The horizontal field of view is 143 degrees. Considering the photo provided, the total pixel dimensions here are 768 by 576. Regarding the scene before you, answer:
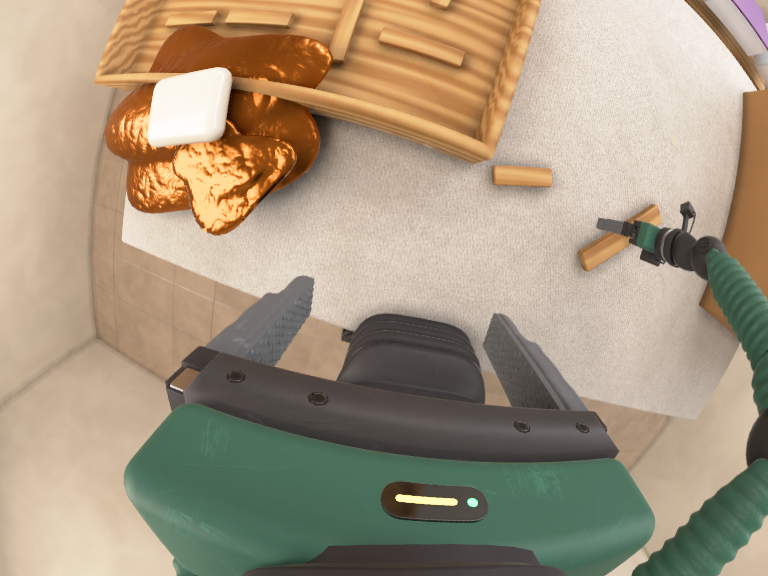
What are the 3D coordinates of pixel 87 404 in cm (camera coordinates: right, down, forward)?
(-187.2, 73.6, 118.7)

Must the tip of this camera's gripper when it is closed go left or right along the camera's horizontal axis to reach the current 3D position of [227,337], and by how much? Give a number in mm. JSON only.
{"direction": "left", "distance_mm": 66}

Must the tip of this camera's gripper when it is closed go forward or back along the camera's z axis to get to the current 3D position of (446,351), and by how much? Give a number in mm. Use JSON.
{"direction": "forward", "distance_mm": 382}

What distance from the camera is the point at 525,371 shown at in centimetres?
12.5

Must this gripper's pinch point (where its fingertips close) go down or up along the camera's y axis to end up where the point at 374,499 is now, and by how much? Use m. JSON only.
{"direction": "down", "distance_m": 0.019}

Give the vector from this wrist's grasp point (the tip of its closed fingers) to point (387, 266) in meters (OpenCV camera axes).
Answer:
(-0.004, -0.060, 0.454)

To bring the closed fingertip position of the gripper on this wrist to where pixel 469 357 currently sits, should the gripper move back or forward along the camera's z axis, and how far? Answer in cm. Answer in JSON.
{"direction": "forward", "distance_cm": 38.8}

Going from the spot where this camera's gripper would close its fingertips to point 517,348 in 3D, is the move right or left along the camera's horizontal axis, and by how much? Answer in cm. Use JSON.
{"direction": "right", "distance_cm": 5.5}

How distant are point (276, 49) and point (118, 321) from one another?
220.1 centimetres

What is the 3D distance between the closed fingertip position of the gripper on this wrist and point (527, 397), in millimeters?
90

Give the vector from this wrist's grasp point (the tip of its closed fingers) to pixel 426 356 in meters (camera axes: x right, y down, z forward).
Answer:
(0.067, 0.109, 0.362)

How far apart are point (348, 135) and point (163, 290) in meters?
1.608

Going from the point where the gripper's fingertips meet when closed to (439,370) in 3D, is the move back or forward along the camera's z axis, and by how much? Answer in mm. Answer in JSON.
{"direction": "forward", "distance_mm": 358}

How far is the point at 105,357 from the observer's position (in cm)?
158.8

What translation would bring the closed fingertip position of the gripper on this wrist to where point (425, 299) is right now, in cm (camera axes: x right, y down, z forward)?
(7.8, 0.9, 47.2)

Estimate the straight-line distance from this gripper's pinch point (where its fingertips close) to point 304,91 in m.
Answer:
0.434

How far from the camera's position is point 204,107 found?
0.383 meters

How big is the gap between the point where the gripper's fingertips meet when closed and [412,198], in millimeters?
454

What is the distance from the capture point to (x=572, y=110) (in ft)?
1.662

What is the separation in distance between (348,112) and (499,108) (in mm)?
250
